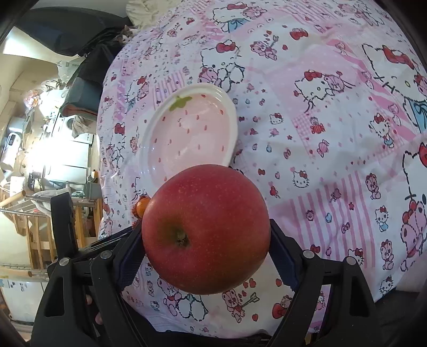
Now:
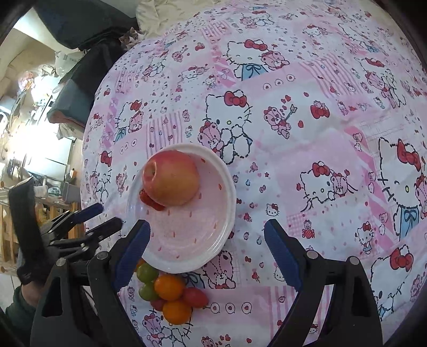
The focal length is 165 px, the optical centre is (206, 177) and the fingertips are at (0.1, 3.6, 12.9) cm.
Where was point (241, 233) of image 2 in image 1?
[249, 146]
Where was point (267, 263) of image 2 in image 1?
[283, 172]
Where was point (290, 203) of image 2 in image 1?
[292, 109]
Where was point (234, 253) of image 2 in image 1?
[246, 169]
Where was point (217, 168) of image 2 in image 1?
[216, 98]
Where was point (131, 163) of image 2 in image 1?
[141, 122]
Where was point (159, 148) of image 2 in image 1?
[166, 101]
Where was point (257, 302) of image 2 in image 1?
[282, 226]
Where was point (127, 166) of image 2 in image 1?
[139, 127]
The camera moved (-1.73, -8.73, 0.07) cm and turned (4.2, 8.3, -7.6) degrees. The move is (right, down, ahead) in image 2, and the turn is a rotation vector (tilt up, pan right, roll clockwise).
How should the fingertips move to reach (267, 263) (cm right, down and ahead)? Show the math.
Same point in image 1: (283, 172)
Lens distortion: too large to triangulate
Depth by eye ≈ 16.6 cm
Right of the camera ≈ 7.1 cm
Down from the camera ≈ 10.2 cm
Offset = (right, down, depth) − fingertips = (7.1, 10.2, 16.6) − (0.1, 3.6, 12.9) = (7.0, 6.6, 3.7) cm
Would closing now pinch that exact spot? no
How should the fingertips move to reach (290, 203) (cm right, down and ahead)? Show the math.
Same point in image 1: (292, 109)
Lens distortion: too large to triangulate
Depth by eye ≈ 17.9 cm
Right of the camera ≈ 10.1 cm
Down from the camera ≈ 3.2 cm
Offset = (right, down, depth) − fingertips = (10.1, 3.2, 17.9) − (0.1, 3.6, 12.9) = (10.0, -0.4, 5.0) cm
Would closing now pinch that exact spot? no
